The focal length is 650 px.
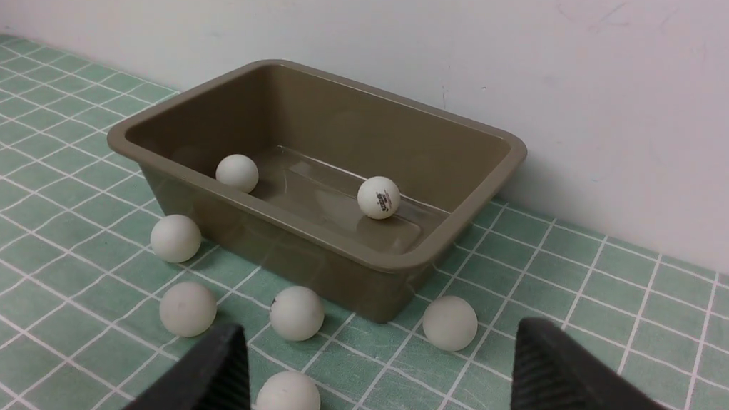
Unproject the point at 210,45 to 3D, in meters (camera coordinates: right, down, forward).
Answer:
(-0.189, -0.196, 0.794)

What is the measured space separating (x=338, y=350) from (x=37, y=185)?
1.258 ft

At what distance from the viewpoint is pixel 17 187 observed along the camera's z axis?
2.170 feet

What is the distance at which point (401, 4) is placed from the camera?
0.635 metres

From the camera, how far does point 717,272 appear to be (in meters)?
0.606

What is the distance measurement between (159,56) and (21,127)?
190 millimetres

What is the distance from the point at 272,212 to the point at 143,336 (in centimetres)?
13.8

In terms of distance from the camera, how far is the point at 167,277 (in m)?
0.551

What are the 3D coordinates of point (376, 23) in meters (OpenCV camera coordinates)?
(0.013, -0.186, 0.659)

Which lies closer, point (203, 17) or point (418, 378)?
point (418, 378)

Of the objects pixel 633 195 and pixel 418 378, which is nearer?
pixel 418 378

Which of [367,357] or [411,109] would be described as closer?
[367,357]

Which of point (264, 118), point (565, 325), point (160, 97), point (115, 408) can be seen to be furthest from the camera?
point (160, 97)

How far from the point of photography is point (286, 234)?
1.628ft

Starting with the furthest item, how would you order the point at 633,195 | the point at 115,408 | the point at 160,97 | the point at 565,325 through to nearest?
the point at 160,97, the point at 633,195, the point at 565,325, the point at 115,408

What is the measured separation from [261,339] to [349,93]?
0.281m

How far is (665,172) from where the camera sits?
1.923 ft

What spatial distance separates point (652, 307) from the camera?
0.558m

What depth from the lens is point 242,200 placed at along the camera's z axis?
489 mm

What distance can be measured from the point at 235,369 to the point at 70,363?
420 mm

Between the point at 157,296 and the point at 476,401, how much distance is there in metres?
0.267

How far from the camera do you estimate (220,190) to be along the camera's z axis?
19.57 inches

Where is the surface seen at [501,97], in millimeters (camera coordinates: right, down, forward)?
(134, -105, 630)
